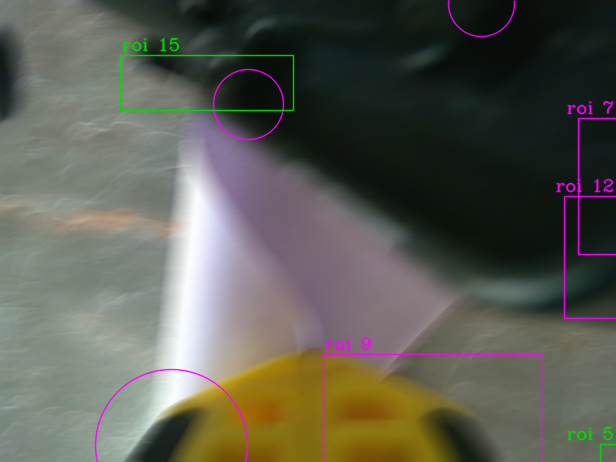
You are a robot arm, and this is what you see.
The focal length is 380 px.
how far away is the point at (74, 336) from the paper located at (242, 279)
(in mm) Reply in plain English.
Measured point to point, the paper located at (242, 279) and the point at (74, 336) are 63 millimeters apart.

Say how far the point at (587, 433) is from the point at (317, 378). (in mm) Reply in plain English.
The point at (317, 378) lies at a distance from the point at (587, 433) of about 92 millimeters.

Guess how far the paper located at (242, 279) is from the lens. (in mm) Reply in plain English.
The paper located at (242, 279) lies at roughly 99 millimeters from the camera.

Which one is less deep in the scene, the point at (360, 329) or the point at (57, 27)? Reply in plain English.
Looking at the point at (360, 329) and the point at (57, 27), the camera sits closer to the point at (360, 329).

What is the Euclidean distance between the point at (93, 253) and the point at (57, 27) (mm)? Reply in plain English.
From the point at (93, 253) to the point at (57, 27) it is 78 millimeters.

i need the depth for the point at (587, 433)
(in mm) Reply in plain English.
Relative to the camera, the point at (587, 433) sits at a depth of 110 millimeters.

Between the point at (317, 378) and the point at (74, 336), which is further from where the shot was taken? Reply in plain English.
Comparing the point at (317, 378) and the point at (74, 336), the more distant object is the point at (74, 336).

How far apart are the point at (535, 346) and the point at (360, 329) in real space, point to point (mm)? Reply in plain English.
Measured in 3D, the distance from the point at (535, 346) to the point at (360, 329) is 59 millimeters.

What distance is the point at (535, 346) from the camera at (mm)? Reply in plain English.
The camera sees the point at (535, 346) at a depth of 112 millimeters.

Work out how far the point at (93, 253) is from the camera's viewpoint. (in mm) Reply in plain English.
The range from the camera to the point at (93, 253) is 120 millimeters.

